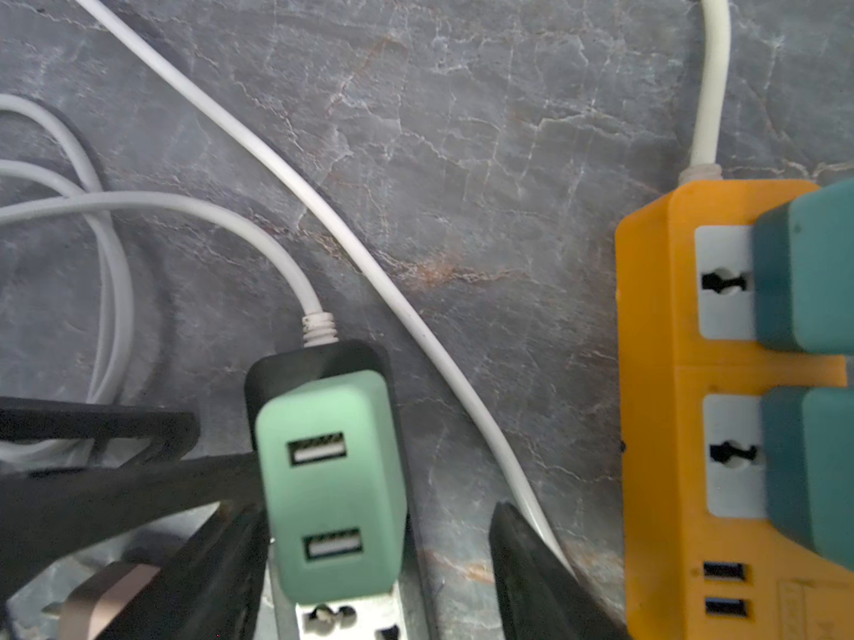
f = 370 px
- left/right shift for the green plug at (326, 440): left: 1 centimetre
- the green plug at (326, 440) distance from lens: 8 centimetres
